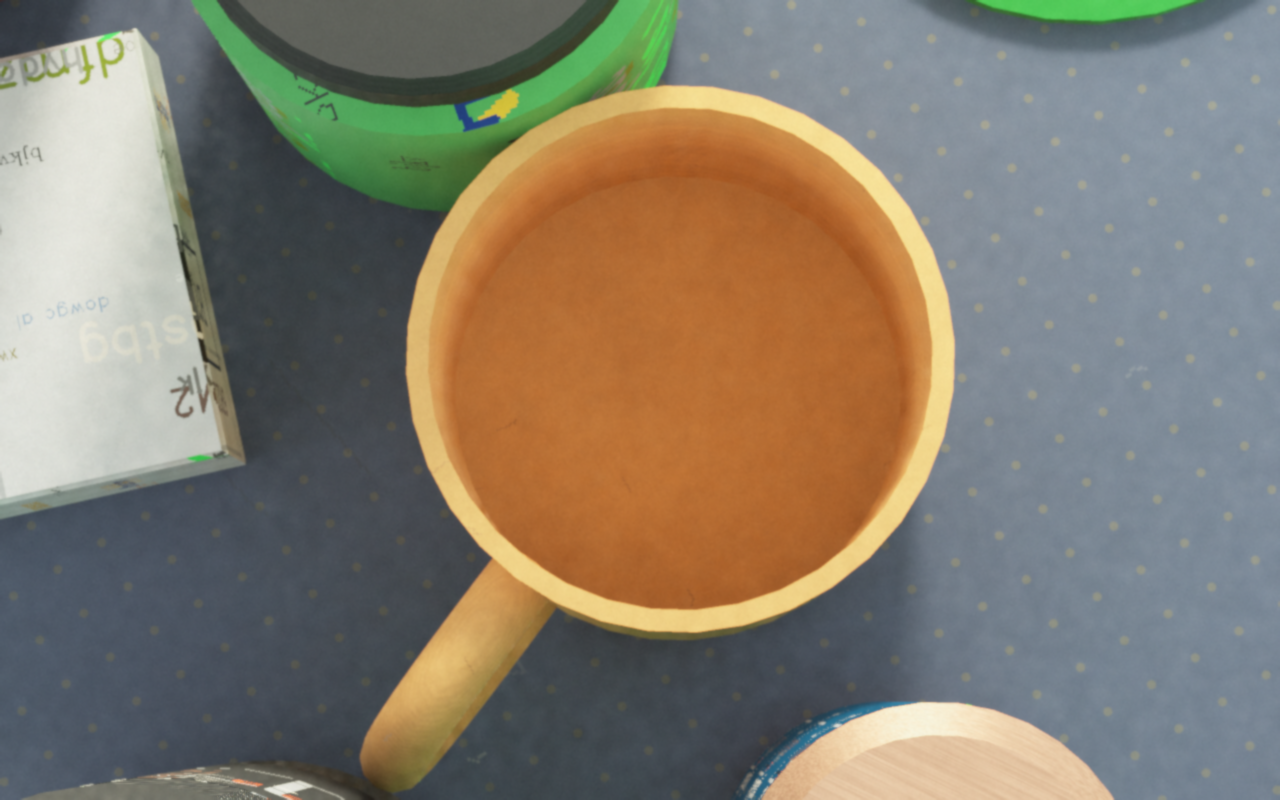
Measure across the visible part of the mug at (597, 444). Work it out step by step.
True size ≈ 7.1 cm
Edges: (414, 424), (925, 481)
Size in the image = √((925 − 414)² + (481 − 424)²) = 514 px
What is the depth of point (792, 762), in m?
0.54
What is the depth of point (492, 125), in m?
0.58
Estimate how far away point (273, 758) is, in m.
0.67
